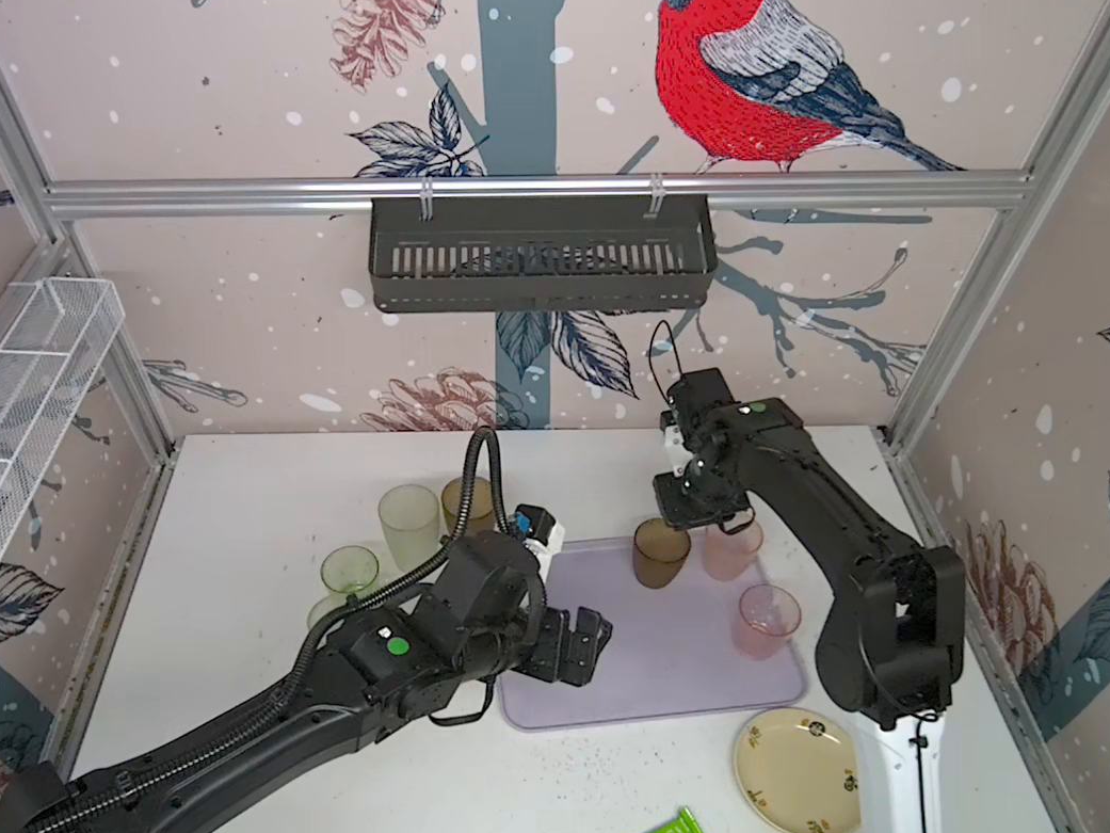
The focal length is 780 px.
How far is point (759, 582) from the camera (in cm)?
103.9
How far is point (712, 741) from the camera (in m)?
0.91
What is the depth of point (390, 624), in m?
0.57
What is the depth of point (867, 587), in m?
0.58
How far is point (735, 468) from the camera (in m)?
0.74
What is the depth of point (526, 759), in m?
0.90
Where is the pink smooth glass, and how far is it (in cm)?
(758, 633), 92.2 cm
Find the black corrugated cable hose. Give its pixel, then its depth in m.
(445, 551), 0.583 m
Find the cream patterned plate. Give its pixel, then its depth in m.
(795, 769), 0.873 m
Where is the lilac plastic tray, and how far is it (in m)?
(673, 652), 0.985 m
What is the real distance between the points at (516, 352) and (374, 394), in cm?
23.3
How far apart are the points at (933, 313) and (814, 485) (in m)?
0.61
